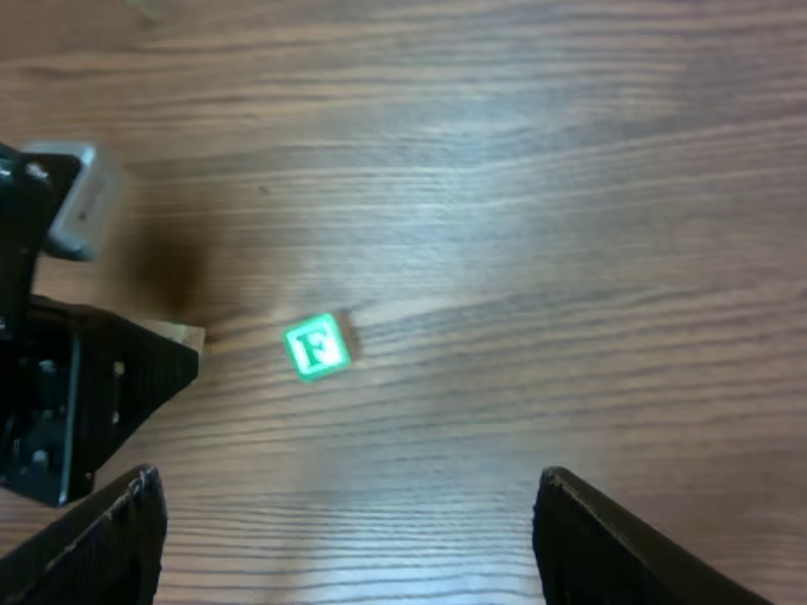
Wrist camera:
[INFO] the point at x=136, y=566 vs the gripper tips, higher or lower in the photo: lower
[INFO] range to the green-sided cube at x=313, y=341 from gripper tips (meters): 0.206
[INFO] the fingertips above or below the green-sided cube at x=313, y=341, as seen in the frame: below
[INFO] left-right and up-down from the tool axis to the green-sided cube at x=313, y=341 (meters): 0.019 left / 0.078 down
